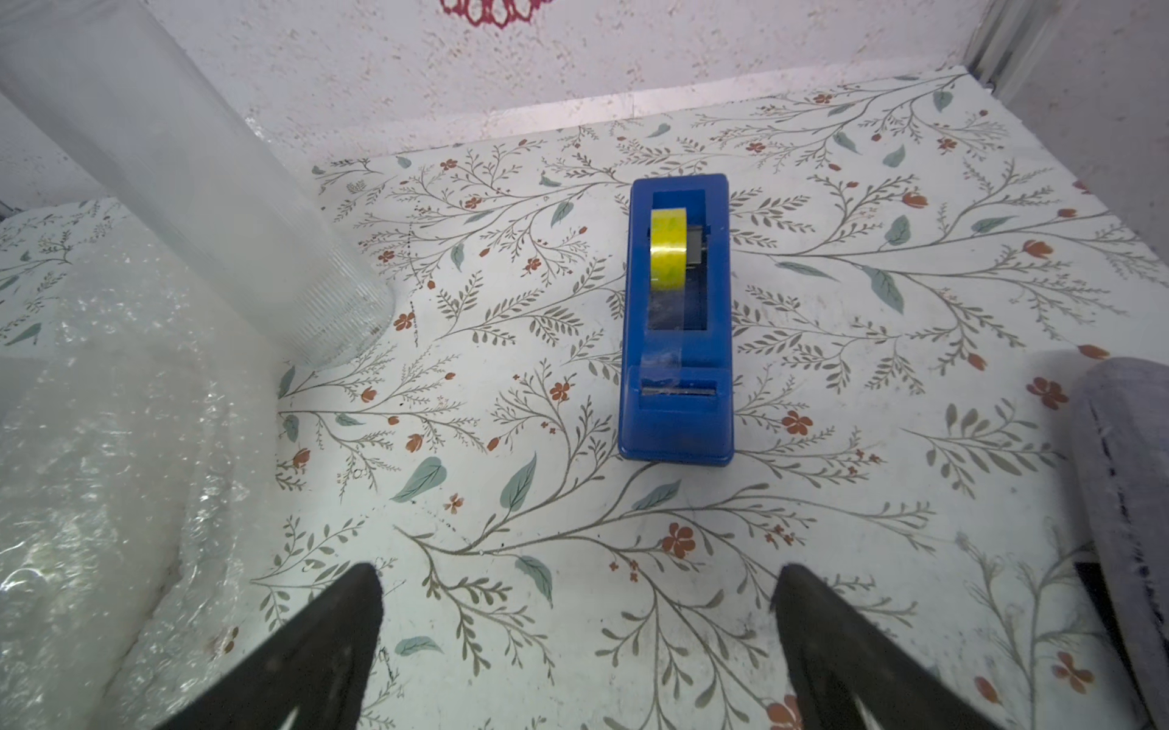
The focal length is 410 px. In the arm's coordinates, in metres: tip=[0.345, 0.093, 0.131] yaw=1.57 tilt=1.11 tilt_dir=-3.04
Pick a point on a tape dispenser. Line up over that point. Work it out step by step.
Tape dispenser: at (679, 317)
Going straight down, the gripper lands at: (628, 636)
Error right in the image ≈ 0.038 m
Error up in the image ≈ 0.122 m
Image right, in the arm's axes = (cos(yaw), sin(yaw)) = (cos(1.57), sin(1.57)) = (0.001, 1.000)
Image up, in the arm's axes = (-sin(yaw), cos(yaw)) = (-1.000, 0.001)
Move = error right × image right + error up × image up = 0.038 × (0.001, 1.000) + 0.122 × (-1.000, 0.001) = (-0.122, 0.038) m
Goal = tip + move = (0.345, 0.093) + (-0.122, 0.038) = (0.223, 0.131) m
Length of the move = √((-0.122)² + 0.038²) = 0.128 m
Lined up already (within 0.02 m)? 0.128 ≥ 0.02, so no
